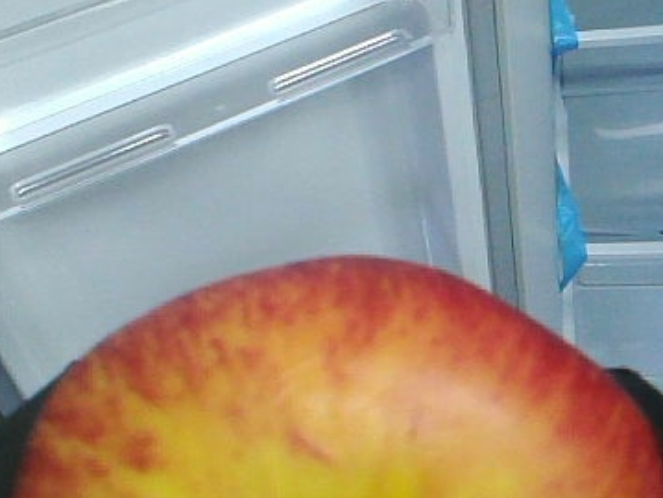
If I drew a straight line from pixel x=237, y=312 to the apple at x=331, y=436, how long would it be (cm)?
1.8 cm

If I'm looking through this camera, how far away is the apple at x=331, y=436 (cm)?
8.0 cm

Please give distance of pixel x=36, y=266 from pixel x=512, y=325. I need it in cm.
46.5 cm

i need the depth for pixel x=521, y=65
I need it in cm.
67.2 cm

What's the camera depth reading for pixel x=495, y=124 (cm)?
62.2 cm

Which one is more in the foreground, pixel x=36, y=266 or pixel x=512, y=325?
Pixel x=512, y=325

